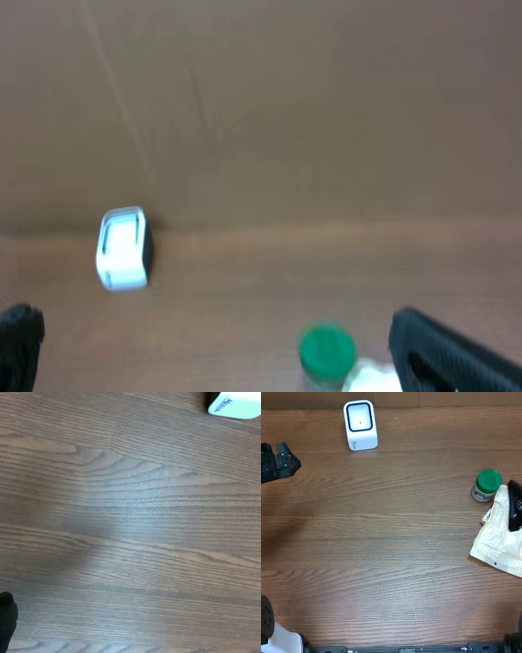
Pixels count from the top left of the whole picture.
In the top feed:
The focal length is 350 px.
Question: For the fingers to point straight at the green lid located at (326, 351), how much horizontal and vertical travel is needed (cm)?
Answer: 11.9 to the right / 26.5 down

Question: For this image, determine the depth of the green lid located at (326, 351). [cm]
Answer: 40.9

